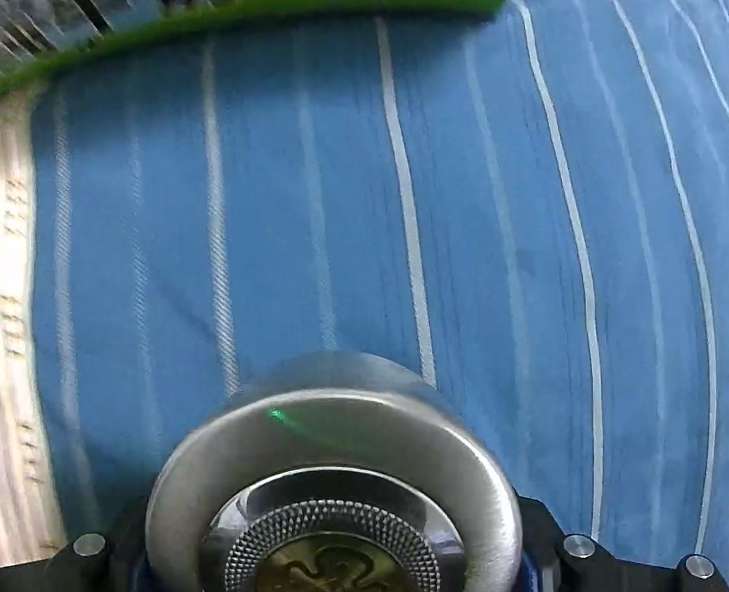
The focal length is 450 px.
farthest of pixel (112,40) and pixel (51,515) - pixel (112,40)
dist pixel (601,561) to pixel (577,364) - 12.2 centimetres
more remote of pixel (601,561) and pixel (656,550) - pixel (656,550)
